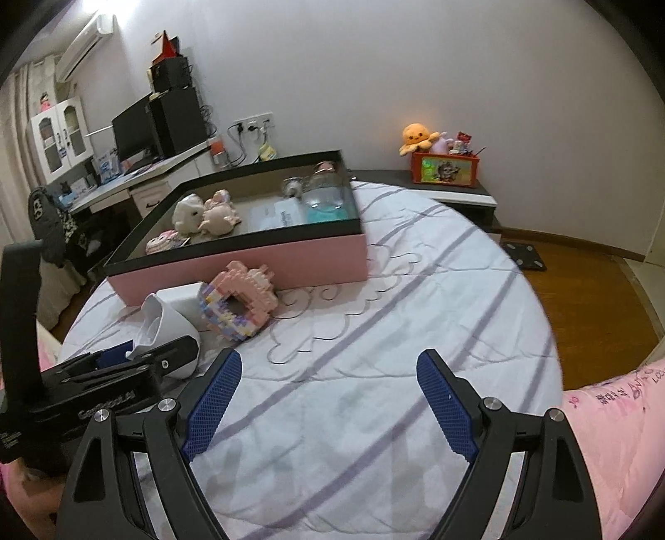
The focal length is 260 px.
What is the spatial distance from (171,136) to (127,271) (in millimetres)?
1223

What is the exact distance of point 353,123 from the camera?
114.1cm

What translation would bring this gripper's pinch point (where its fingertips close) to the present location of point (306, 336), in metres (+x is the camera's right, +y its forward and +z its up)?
(-0.016, 0.055, -0.001)

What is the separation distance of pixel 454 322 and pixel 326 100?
1.33 meters

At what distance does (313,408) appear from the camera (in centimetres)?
14.2

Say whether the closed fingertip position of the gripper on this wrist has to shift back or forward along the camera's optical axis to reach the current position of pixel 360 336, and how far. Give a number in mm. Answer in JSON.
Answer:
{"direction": "forward", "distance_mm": 48}

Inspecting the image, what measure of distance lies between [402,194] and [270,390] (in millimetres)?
296

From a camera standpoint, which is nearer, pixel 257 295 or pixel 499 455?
pixel 499 455

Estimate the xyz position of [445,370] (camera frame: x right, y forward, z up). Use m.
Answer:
(0.047, 0.090, -0.034)

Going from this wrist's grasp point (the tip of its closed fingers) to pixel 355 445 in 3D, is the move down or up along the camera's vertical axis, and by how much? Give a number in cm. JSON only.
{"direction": "down", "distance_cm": 5.2}

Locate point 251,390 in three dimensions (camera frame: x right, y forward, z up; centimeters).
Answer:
(-5.0, 15.5, -7.0)

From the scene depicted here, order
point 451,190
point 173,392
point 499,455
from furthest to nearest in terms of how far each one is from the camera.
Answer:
point 451,190 → point 173,392 → point 499,455

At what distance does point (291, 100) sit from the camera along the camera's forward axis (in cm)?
109.1

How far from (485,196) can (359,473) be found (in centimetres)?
123.8

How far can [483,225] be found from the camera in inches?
39.44

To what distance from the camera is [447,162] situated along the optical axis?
100.1cm

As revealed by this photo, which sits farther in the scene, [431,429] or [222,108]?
[222,108]

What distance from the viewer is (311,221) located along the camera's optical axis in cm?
24.3

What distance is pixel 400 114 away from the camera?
106.0 centimetres

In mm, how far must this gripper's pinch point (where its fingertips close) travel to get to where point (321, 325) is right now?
61

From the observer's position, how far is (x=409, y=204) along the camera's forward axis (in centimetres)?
30.4

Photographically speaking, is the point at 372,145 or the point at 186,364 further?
the point at 372,145

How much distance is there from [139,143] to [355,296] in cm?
183.5

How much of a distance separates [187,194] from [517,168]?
160.5 cm

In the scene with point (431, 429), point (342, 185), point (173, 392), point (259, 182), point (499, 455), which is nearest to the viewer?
point (499, 455)

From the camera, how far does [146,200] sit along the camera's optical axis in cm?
101.5

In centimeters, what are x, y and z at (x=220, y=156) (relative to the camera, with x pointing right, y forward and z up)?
(-61.0, 124.5, 73.7)
